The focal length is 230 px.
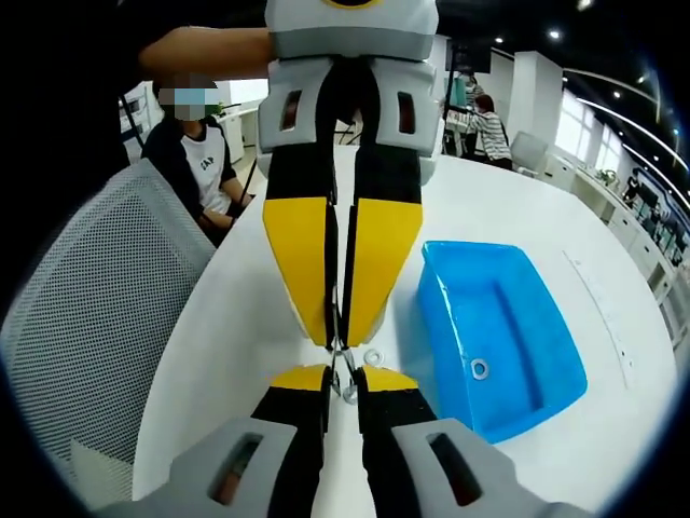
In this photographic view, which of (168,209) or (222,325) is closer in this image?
(222,325)

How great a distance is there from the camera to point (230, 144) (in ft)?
8.384

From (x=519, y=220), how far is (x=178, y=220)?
553 mm

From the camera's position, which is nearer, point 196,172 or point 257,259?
point 257,259

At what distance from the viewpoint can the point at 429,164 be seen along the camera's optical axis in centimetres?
7.4

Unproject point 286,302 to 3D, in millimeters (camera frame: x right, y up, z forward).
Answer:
(-57, -37, 207)

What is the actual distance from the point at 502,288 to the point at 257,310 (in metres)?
0.260

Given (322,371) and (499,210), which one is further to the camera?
(499,210)

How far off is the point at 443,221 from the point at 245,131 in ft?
13.268

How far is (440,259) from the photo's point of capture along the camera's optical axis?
7.86 inches

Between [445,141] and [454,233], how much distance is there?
2.238 meters

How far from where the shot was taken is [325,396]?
7.7cm

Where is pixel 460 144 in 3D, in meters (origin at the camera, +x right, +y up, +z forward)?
(1.126, 1.183, 1.830)

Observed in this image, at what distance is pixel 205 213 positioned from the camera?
609 mm

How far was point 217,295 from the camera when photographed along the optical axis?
0.209 metres

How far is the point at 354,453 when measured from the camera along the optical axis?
0.113 m

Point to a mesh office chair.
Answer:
(96,323)

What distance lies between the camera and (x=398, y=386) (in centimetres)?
8.3

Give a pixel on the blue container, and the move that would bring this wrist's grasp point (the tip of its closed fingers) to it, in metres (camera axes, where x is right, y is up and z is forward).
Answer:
(501,334), offset (0.146, -0.007, 0.051)
